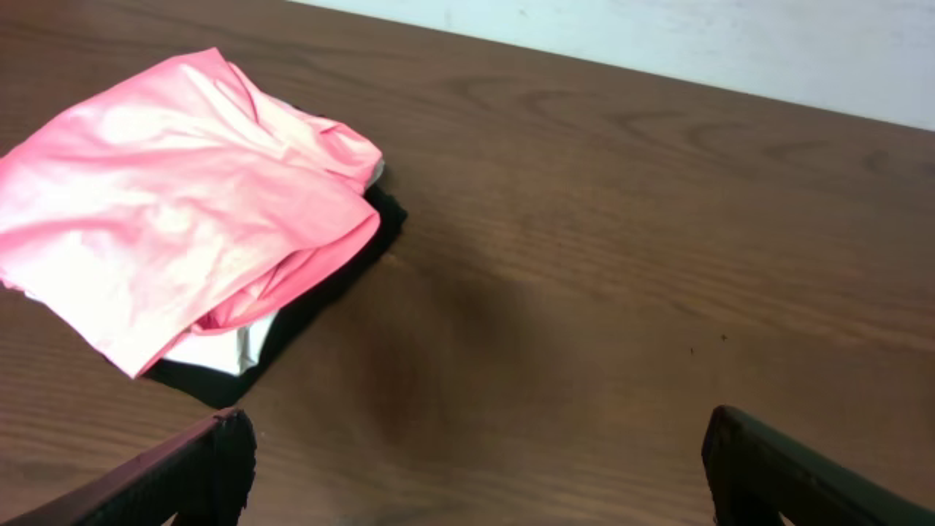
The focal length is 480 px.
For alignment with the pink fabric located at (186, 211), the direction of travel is left.
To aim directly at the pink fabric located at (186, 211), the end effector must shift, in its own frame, down.
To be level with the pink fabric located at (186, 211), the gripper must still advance 8.2 in.
